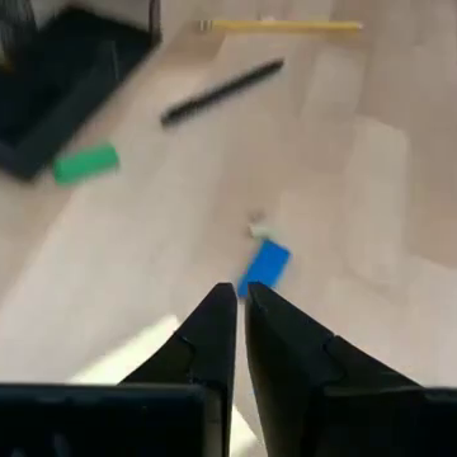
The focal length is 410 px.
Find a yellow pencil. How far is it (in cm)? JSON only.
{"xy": [227, 26], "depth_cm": 41.6}
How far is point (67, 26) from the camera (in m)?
0.388
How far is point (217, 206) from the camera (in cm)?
30.2
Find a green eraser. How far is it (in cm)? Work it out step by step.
Pixel: (94, 159)
Edges: (53, 175), (115, 153)
Size in the image = √((115 − 53)² + (175 − 153)²) = 66 px
Real size ≈ 4.8 cm
Distance from the camera = focal length × real size ÷ size in the image = 410 × 4.8 ÷ 66 = 29.8 cm
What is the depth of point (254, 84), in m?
0.376
